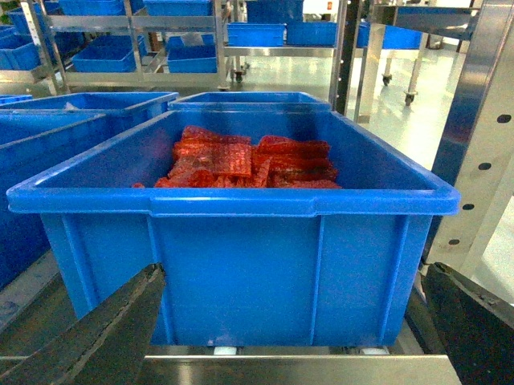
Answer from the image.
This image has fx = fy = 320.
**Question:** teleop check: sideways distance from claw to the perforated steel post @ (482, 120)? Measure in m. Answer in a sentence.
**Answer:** The TCP must translate sideways to align with the perforated steel post @ (482, 120), by 0.197 m to the right.

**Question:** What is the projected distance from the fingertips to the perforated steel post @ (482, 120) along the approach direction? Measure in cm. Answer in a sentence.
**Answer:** The gripper's remaining advance to be level with the perforated steel post @ (482, 120) is 22.9 cm.

